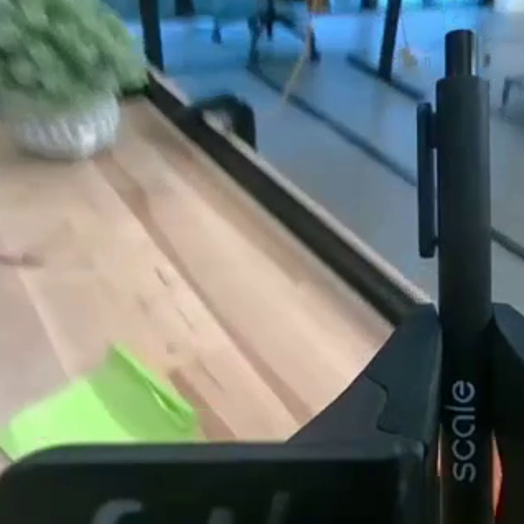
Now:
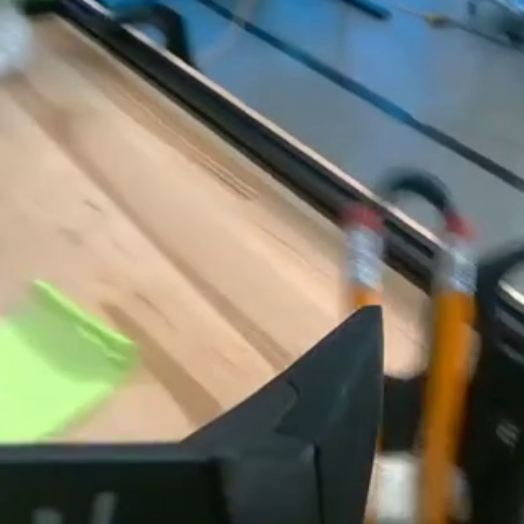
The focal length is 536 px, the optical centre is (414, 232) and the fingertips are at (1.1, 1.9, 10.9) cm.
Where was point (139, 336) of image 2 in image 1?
[198, 405]
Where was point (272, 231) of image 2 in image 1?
[317, 312]
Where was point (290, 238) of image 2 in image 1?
[332, 319]
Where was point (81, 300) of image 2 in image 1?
[151, 366]
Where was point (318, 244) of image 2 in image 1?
[356, 327]
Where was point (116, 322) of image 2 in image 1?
[179, 389]
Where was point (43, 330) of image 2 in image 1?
[116, 391]
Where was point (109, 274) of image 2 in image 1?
[175, 341]
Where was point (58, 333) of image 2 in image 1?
[131, 396]
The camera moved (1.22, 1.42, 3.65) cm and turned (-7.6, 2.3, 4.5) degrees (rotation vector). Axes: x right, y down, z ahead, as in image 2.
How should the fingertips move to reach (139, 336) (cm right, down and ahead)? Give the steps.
Same point in image 1: (198, 405)
Lens distortion: small
Without the rotation = (198, 405) rotated by (7.6, -2.3, -4.5) degrees = (192, 348)
Parallax in x = 192 - 139 = 53 px
Pixels from centre = 192 - 414 = -222 px
Depth = (focal length × move right - pixels from centre × move ahead) / parallax = (536 × 1.22 - (-222) × 3.65) / 53 = (653.92 - (-810.3)) / 53 = 1464.22 / 53 = 27.6 cm
Right of the camera ≈ -14.4 cm
Down from the camera ≈ 5.4 cm
From the fingertips = (right, down, depth) - fingertips = (-14.4, 5.4, 27.6) - (1.1, 1.9, 10.9) = (-15.5, 3.5, 16.7) cm
Would closing now pinch that exact spot? no
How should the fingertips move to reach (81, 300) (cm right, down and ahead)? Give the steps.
Same point in image 1: (151, 366)
Lens distortion: small
Without the rotation = (151, 366) rotated by (7.6, -2.3, -4.5) degrees = (140, 315)
Parallax in x = 140 - 81 = 59 px
Pixels from centre = 140 - 414 = -274 px
Depth = (focal length × move right - pixels from centre × move ahead) / parallax = (536 × 1.22 - (-274) × 3.65) / 59 = (653.92 - (-1000.1)) / 59 = 1654.02 / 59 = 28.0 cm
Right of the camera ≈ -17.6 cm
Down from the camera ≈ 3.6 cm
From the fingertips = (right, down, depth) - fingertips = (-17.6, 3.6, 28.0) - (1.1, 1.9, 10.9) = (-18.7, 1.7, 17.1) cm
Would closing now pinch that exact spot? no
